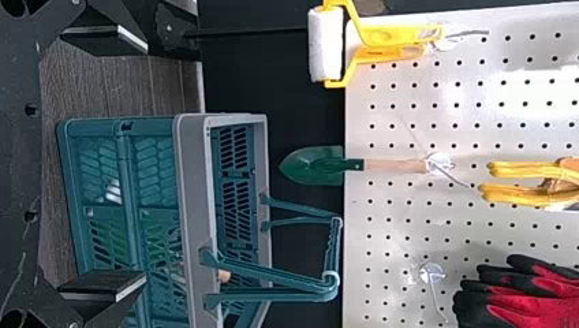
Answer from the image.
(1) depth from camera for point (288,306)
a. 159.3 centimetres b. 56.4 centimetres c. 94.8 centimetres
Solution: b
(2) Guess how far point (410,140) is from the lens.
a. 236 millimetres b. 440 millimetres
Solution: b
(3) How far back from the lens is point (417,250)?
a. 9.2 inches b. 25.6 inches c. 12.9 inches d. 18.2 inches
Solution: d
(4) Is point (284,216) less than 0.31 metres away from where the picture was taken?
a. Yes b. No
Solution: b
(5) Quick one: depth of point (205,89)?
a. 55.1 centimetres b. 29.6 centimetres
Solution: a
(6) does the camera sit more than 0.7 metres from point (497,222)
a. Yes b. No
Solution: b
